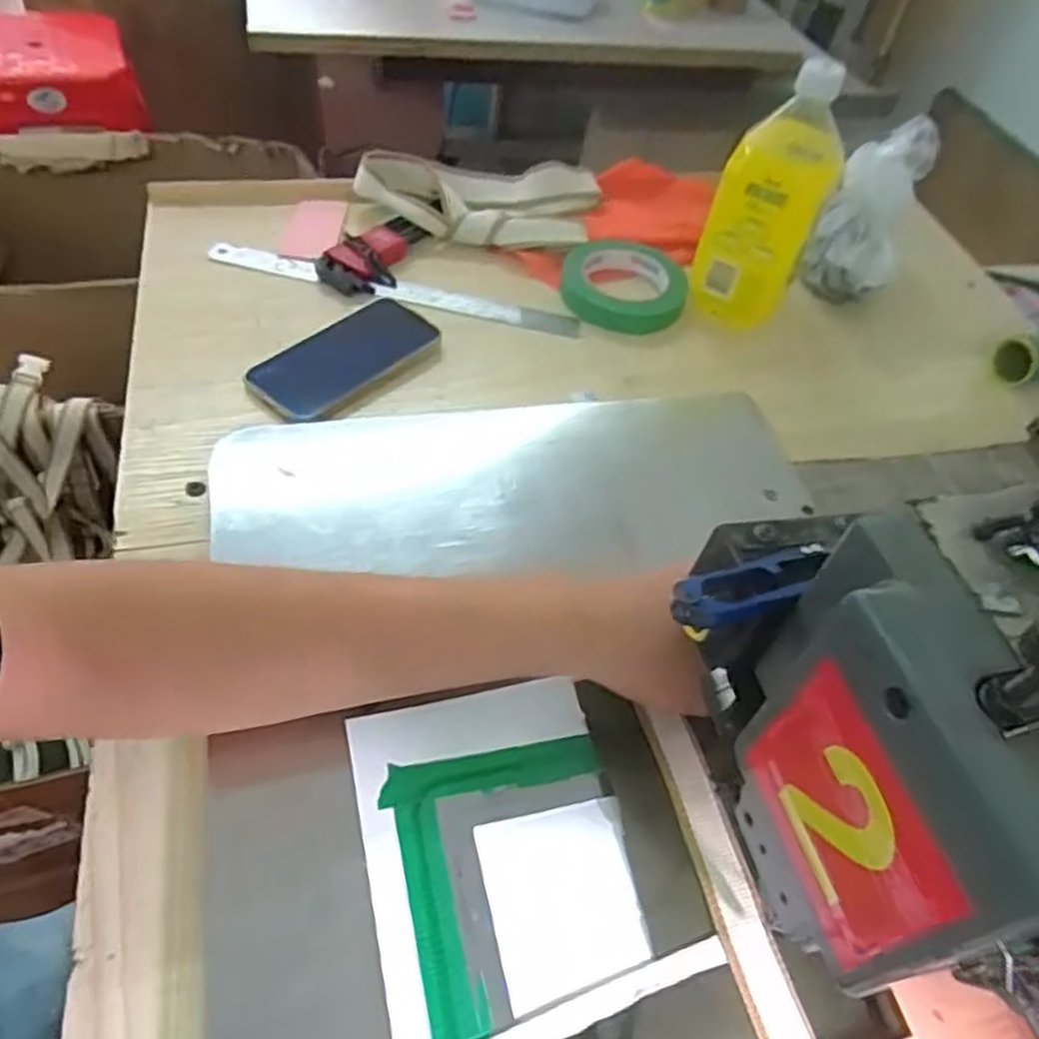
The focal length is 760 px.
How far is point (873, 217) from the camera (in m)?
0.652
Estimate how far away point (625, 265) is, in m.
0.667
